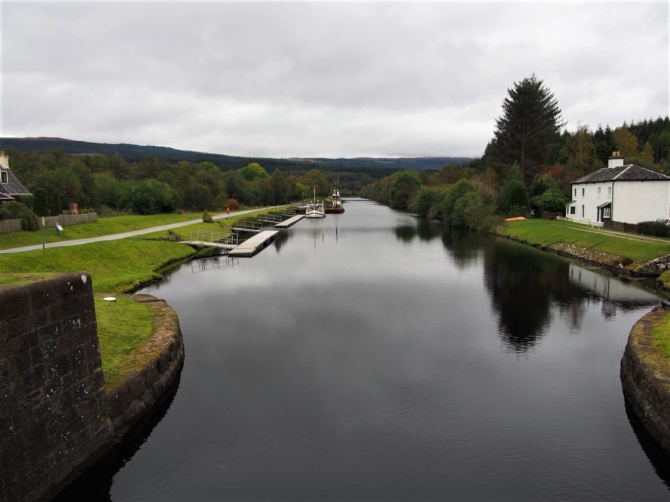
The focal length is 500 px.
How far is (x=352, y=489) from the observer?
910cm

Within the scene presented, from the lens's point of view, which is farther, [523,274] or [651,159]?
[651,159]

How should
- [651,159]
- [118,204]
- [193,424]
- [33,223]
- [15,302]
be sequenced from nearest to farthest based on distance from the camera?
1. [15,302]
2. [193,424]
3. [33,223]
4. [118,204]
5. [651,159]

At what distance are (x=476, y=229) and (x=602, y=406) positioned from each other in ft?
152

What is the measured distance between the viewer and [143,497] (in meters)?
9.08

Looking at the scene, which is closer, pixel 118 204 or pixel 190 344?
pixel 190 344

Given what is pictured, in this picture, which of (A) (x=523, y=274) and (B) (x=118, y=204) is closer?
(A) (x=523, y=274)

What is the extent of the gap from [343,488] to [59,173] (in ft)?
147

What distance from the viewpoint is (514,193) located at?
56875mm

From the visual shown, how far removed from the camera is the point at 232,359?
15.2 metres

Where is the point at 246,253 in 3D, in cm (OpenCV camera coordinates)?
(-642, 21, 3653)

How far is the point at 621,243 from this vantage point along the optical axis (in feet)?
106

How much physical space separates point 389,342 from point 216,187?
60487 millimetres

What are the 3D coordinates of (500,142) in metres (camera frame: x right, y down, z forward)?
(23.81, -15.70, 72.19)

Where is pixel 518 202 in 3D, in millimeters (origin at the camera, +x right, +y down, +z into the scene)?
(20884, -5547, 57000)

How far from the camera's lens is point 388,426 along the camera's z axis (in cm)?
1118

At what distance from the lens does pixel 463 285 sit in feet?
85.6

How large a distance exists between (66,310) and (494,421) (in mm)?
9266

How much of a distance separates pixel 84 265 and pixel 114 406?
54.5 feet

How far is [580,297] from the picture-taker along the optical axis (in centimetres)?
2331

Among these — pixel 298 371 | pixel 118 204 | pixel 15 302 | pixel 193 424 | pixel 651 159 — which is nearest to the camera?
pixel 15 302

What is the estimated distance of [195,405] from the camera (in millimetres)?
12289

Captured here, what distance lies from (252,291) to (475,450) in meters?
15.9
